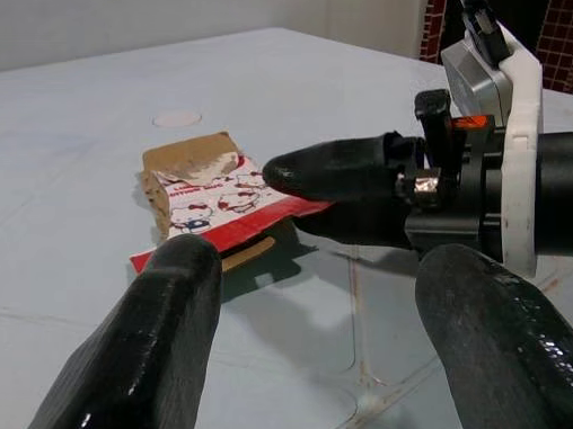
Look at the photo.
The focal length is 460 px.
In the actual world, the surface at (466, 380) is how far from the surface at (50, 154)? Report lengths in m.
Around 0.414 meters.

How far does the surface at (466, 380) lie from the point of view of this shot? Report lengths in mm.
Around 81 millimeters.

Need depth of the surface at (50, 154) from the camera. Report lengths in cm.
Around 40.6 centimeters.

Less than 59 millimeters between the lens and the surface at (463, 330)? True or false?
False.

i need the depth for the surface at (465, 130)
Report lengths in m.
Around 0.182 meters.

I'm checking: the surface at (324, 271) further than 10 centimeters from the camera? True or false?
True.

